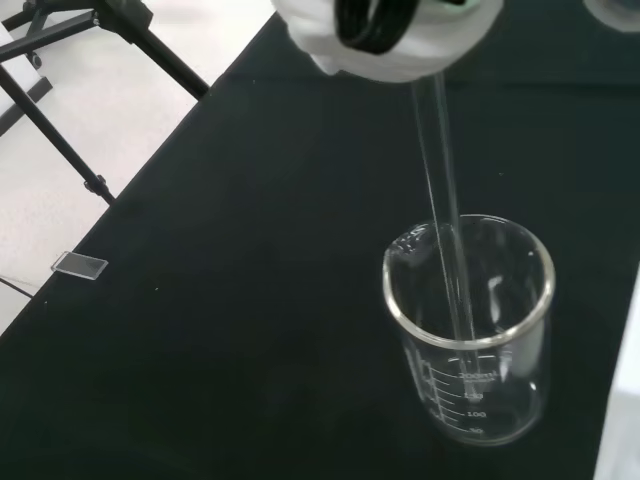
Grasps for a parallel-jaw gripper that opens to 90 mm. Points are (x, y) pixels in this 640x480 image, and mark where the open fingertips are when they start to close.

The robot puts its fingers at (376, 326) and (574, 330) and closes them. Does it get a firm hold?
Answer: Yes

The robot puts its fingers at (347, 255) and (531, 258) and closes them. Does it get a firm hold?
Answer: No

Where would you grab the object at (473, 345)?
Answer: [[371, 323], [579, 301]]

